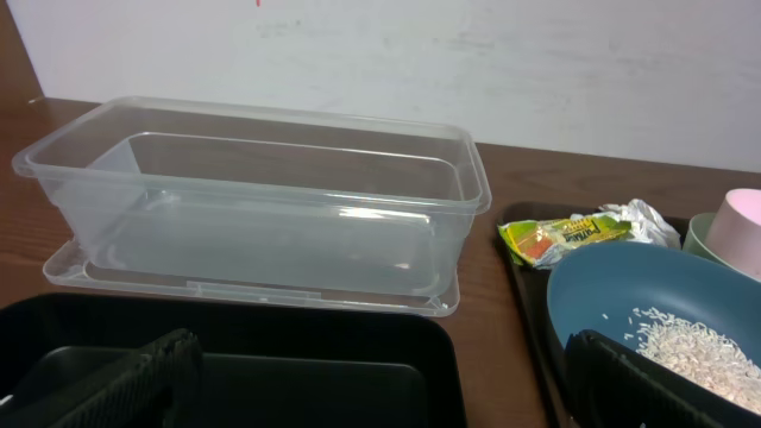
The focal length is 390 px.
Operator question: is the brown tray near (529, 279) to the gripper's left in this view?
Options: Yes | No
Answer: No
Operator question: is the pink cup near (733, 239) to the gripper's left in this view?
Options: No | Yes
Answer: No
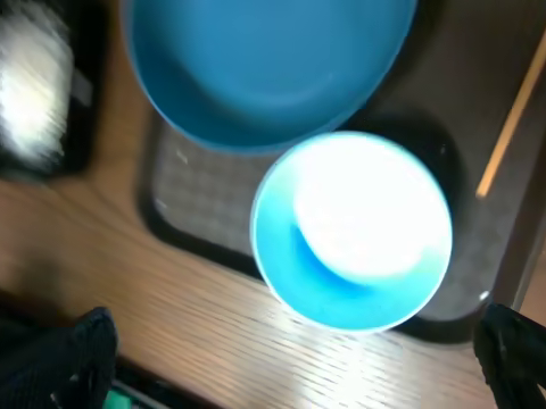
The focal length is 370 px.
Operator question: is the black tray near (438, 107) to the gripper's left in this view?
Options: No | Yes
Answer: No
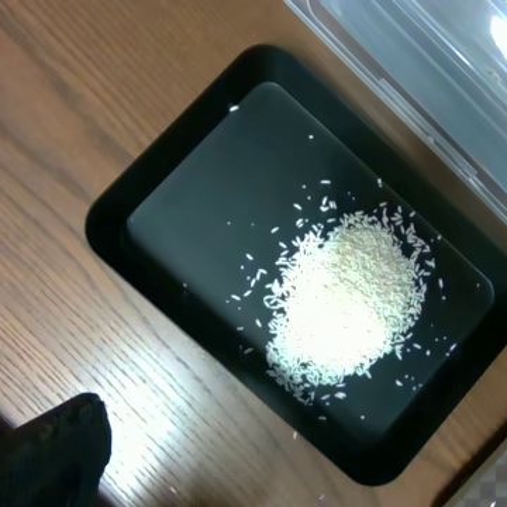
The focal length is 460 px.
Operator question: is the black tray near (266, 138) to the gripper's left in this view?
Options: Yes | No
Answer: Yes
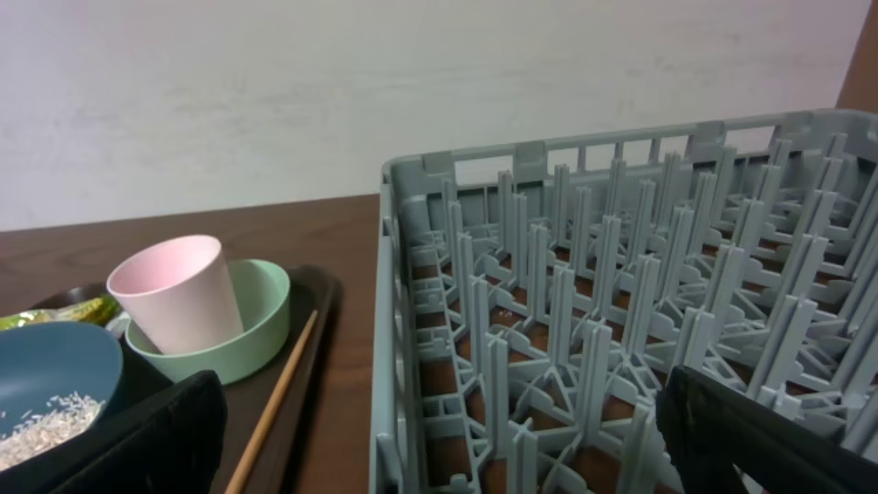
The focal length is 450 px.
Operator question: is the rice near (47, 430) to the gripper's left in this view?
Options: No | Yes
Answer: Yes
